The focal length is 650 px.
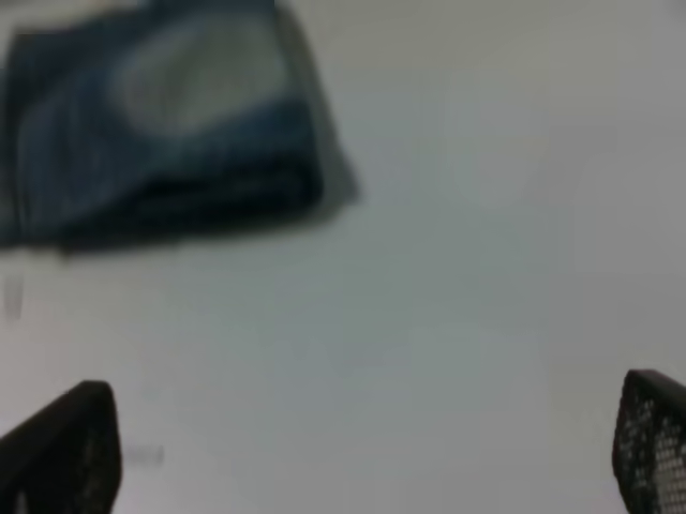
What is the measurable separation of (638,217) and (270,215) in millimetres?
230

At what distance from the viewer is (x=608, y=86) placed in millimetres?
453

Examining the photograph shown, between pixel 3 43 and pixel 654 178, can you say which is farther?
pixel 3 43

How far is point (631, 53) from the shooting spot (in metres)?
0.464

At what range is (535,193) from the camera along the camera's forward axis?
1.382 feet

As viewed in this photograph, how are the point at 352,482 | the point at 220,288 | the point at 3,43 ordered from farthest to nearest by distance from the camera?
the point at 3,43, the point at 220,288, the point at 352,482

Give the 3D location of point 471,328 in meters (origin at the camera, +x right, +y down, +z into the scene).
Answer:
(0.073, 0.041, 0.384)

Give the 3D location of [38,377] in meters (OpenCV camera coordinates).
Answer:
(-0.186, 0.072, 0.398)

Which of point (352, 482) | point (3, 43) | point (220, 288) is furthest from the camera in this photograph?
point (3, 43)

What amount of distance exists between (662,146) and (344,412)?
267 millimetres

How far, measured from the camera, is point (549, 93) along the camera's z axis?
1.496 feet

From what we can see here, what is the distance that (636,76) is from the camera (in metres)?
0.454

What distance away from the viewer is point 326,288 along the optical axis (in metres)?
0.406

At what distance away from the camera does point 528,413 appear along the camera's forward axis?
356 mm

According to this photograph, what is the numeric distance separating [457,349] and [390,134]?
0.163 m

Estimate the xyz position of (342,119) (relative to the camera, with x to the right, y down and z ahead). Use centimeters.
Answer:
(-0.3, -10.0, 46.7)

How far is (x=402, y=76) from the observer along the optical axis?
478 millimetres

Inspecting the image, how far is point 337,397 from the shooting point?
373mm

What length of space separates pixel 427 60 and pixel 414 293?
18.8 cm

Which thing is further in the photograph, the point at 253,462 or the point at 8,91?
the point at 8,91

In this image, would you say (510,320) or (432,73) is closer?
(510,320)

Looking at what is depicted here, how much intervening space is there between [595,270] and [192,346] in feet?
0.809

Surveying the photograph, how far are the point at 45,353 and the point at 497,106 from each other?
0.337 meters
